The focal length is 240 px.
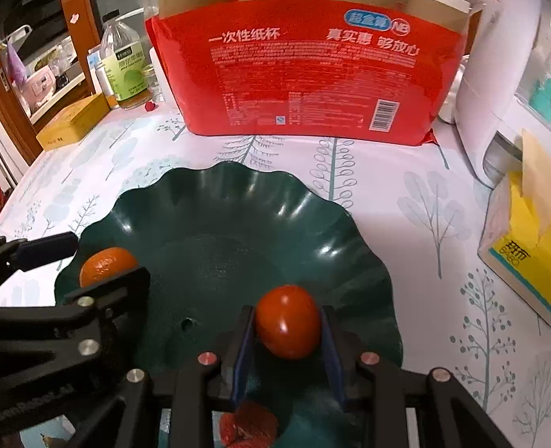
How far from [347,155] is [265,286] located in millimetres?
153

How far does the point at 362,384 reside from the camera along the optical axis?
0.205 ft

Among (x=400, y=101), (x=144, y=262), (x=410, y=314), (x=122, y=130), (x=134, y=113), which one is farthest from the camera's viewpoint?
(x=134, y=113)

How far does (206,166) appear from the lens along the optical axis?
22.5 cm

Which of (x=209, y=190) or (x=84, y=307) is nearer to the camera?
(x=84, y=307)

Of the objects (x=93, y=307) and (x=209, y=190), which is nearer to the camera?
(x=93, y=307)

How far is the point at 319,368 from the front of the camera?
11.4cm

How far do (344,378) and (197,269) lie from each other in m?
0.119

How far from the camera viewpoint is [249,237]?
0.166 metres

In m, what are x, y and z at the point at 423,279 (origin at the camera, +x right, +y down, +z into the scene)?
(0.106, 0.038, 0.148)

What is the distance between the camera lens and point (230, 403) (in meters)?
0.059

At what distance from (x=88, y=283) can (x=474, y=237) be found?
11.90 inches

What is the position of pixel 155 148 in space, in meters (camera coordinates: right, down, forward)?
(-0.144, -0.093, 0.256)

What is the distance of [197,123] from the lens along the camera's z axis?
23.8 centimetres

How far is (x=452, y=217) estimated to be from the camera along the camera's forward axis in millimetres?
177

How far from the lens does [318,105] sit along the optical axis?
20.4 centimetres

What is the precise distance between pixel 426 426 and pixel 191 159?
26.5cm
